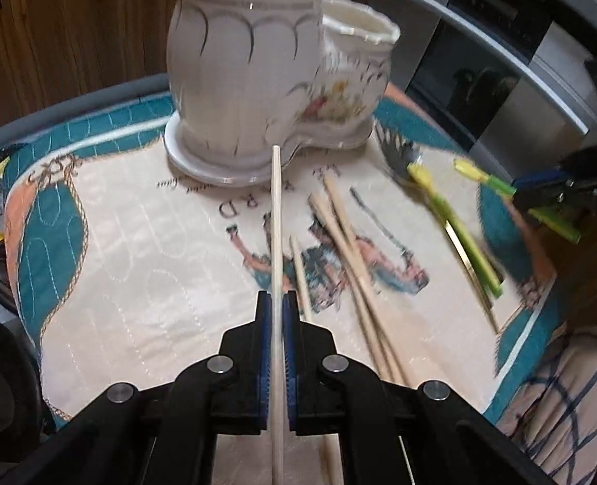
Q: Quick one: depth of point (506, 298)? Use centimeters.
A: It's roughly 24.2 cm from the lens.
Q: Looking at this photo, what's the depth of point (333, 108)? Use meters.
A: Approximately 0.217 m.
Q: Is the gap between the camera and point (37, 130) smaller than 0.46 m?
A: no
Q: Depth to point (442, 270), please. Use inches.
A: Depth: 9.4 in.
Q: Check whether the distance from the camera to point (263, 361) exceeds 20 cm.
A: no
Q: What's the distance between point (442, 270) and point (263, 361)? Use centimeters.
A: About 19.7 cm, straight-line.
